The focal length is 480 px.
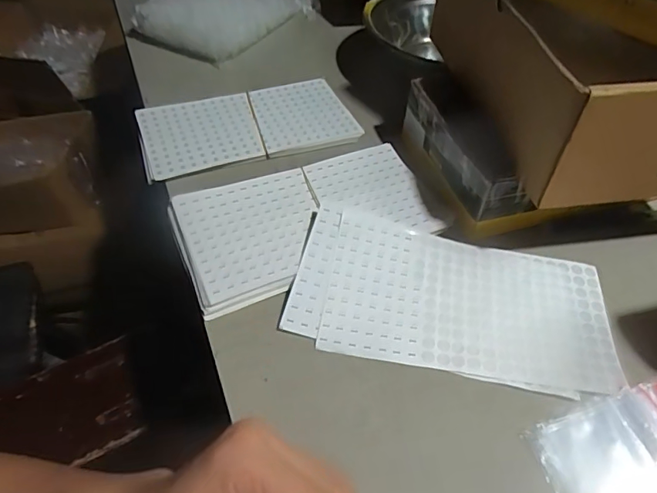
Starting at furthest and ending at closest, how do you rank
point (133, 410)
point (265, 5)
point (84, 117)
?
point (84, 117) > point (265, 5) > point (133, 410)

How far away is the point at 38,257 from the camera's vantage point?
1017mm

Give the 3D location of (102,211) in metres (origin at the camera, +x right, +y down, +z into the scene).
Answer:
(-0.478, -0.075, 1.025)

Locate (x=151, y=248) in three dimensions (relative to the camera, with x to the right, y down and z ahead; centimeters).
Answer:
(-38.7, 0.3, 105.7)

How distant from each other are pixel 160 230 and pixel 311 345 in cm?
76.5

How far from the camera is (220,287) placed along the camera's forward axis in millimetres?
394

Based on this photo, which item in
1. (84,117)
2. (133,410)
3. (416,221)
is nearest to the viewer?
(416,221)

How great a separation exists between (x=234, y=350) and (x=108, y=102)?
98.4cm

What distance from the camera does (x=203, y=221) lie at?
444 millimetres

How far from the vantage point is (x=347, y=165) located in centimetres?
50.0

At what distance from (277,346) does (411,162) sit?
0.846ft

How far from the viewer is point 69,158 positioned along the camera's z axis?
3.312ft

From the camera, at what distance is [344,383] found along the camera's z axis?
35.6 cm

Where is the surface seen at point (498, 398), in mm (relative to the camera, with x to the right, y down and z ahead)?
(124, 110, 347)

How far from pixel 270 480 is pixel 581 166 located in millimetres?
299

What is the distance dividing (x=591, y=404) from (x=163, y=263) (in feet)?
3.028

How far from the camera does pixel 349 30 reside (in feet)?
2.522

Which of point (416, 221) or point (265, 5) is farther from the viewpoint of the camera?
point (265, 5)

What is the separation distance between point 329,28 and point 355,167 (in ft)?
1.259

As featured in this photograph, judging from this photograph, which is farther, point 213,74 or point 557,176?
point 213,74

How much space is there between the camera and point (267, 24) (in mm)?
742

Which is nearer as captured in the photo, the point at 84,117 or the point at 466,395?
the point at 466,395

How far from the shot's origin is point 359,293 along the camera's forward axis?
15.80 inches
